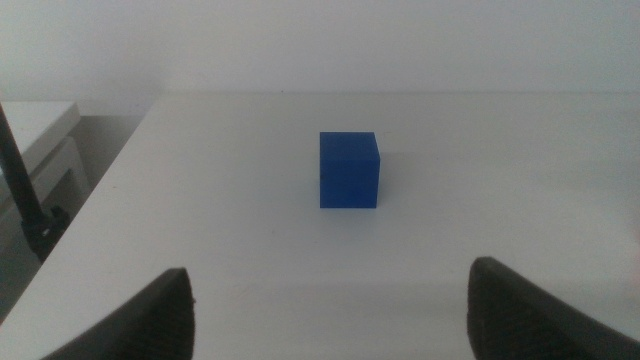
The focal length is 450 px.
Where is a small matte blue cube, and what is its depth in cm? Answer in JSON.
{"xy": [350, 155], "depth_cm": 37.3}
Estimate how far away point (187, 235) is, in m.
0.37
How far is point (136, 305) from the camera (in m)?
0.10
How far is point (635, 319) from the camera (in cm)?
29.7
